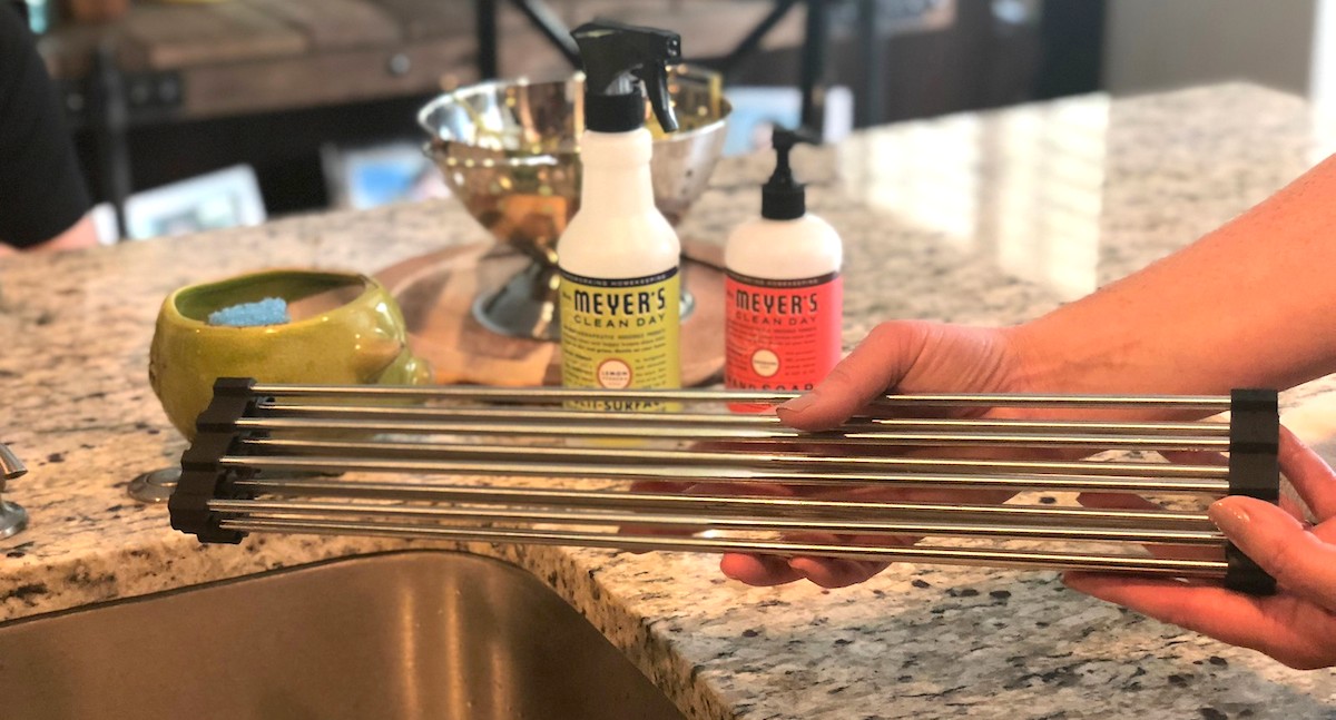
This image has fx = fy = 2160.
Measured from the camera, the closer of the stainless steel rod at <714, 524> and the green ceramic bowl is the stainless steel rod.
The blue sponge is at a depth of 1159 millimeters.
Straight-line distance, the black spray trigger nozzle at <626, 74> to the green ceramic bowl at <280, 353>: 234 millimeters.
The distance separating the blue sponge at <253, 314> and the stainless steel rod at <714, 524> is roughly 325 millimeters.
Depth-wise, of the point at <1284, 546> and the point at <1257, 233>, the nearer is the point at <1284, 546>.
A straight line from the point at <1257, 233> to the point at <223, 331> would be 538 millimeters long.
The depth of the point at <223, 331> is 1137 millimeters.
